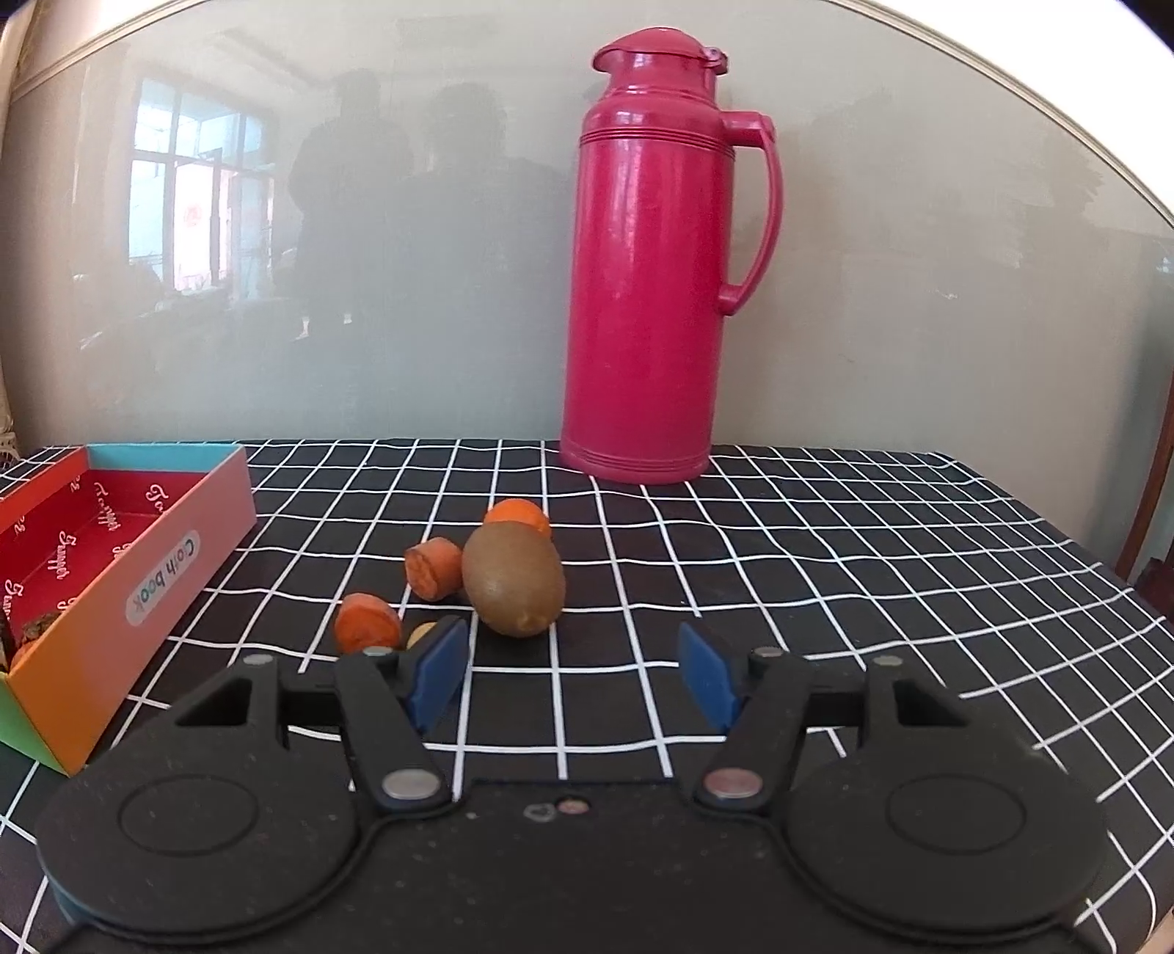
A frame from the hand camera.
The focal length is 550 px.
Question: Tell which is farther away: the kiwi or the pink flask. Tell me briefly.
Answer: The pink flask is farther.

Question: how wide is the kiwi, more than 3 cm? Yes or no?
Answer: Yes

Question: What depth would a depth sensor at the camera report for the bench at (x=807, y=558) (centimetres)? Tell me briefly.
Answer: 33.4 cm or so.

